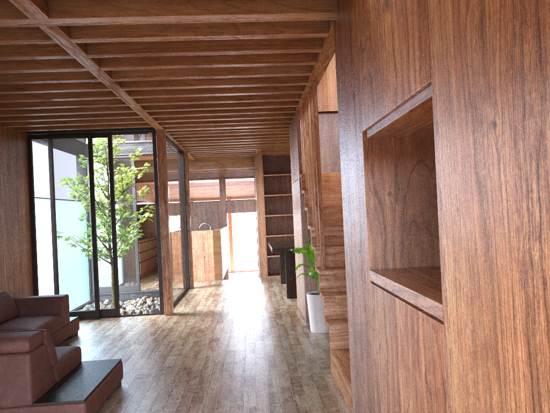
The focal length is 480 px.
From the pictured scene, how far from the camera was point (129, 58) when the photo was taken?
3.43m

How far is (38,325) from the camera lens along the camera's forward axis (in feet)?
13.9

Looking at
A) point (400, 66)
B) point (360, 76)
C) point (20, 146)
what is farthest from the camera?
point (20, 146)

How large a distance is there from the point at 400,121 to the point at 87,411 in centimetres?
236

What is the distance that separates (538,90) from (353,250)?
68.2 inches

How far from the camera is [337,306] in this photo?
3.72 meters

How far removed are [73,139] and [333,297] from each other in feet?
13.0

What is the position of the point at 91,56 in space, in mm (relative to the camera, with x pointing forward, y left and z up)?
(3169, 1276, 1014)

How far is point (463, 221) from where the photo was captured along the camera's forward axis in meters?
1.20

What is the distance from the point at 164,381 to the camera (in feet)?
11.5

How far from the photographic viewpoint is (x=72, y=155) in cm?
586

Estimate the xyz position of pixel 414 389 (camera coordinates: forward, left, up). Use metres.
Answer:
(1.64, -0.45, -0.62)

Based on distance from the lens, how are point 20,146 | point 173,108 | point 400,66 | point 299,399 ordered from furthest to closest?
point 20,146, point 173,108, point 299,399, point 400,66

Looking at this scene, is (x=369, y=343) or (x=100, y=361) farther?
(x=100, y=361)

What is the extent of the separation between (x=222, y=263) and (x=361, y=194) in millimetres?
6982

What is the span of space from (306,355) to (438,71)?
10.2 ft

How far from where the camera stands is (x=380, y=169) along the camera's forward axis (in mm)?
2216

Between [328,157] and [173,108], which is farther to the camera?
[328,157]

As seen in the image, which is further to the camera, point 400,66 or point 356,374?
point 356,374

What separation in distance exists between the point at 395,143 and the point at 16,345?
233 cm

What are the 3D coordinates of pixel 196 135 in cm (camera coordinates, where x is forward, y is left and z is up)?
(646, 117, 100)

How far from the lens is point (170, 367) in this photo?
3.82m

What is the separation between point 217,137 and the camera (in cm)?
673
